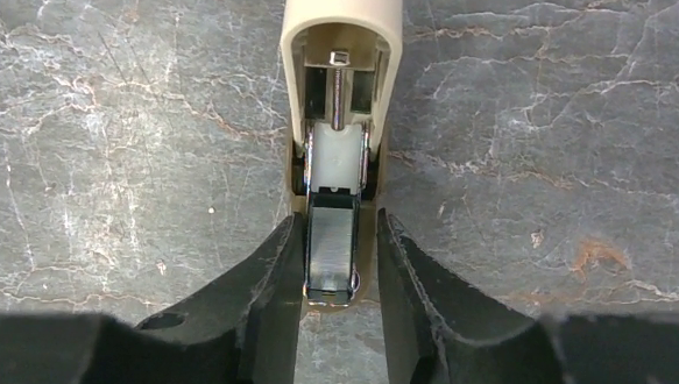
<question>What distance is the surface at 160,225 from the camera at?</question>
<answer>16.3 centimeters.</answer>
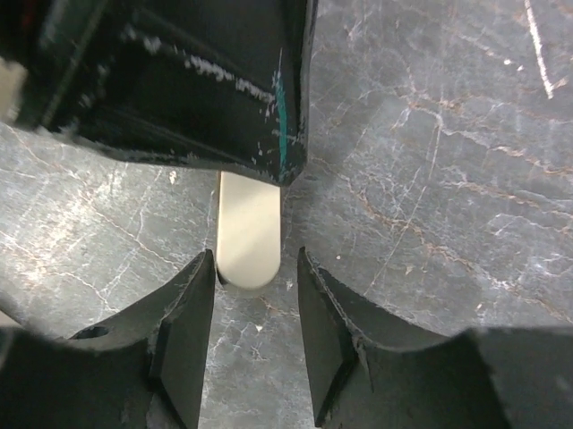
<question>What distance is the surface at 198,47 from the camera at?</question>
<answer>7.6 centimeters.</answer>
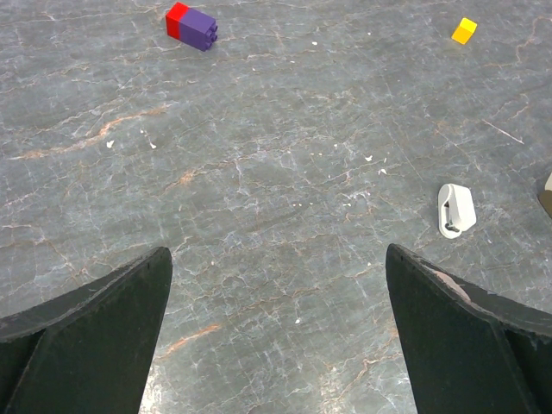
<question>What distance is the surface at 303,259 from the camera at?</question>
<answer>41.0 centimeters.</answer>
